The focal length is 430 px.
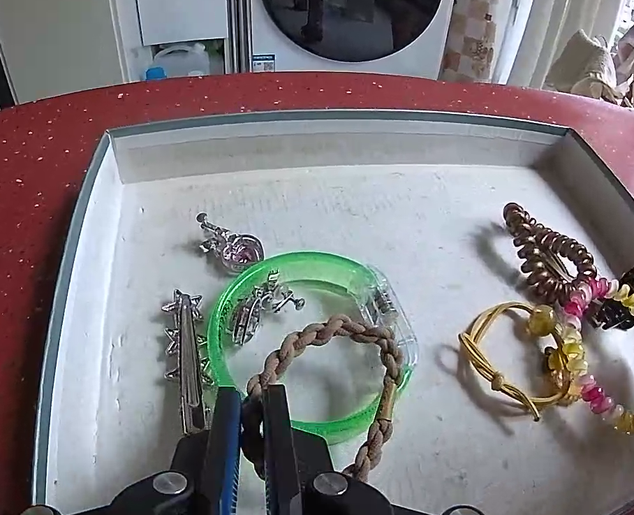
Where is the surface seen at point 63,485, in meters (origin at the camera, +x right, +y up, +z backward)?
(-0.073, -0.067, -0.097)

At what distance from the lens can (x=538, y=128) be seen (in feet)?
0.815

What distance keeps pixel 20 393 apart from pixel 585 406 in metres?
0.237

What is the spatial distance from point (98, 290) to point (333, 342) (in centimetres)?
9.9

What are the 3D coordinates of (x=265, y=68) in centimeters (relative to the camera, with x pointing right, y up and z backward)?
(-12.6, 52.3, -110.2)

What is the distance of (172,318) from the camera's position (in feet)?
0.540

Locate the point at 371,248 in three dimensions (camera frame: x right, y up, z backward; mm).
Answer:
(26, 4, -200)

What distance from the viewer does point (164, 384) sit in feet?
0.477

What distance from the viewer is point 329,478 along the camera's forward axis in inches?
3.12

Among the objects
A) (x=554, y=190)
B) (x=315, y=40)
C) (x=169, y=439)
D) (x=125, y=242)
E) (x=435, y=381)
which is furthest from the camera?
(x=315, y=40)

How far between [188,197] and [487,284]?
0.153m

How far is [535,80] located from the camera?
1.076m

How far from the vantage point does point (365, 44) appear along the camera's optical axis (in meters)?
1.102

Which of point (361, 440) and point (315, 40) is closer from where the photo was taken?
point (361, 440)

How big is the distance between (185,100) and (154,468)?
0.835 feet

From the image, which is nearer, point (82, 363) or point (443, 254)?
point (82, 363)

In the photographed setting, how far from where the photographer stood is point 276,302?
0.167 meters

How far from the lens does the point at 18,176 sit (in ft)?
0.742

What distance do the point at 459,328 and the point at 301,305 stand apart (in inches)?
2.68

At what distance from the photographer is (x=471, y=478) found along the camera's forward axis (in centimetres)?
13.2

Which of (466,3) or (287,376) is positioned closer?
(287,376)

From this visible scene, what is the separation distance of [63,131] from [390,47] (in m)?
1.074

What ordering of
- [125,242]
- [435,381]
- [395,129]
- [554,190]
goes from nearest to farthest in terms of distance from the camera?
1. [435,381]
2. [125,242]
3. [395,129]
4. [554,190]
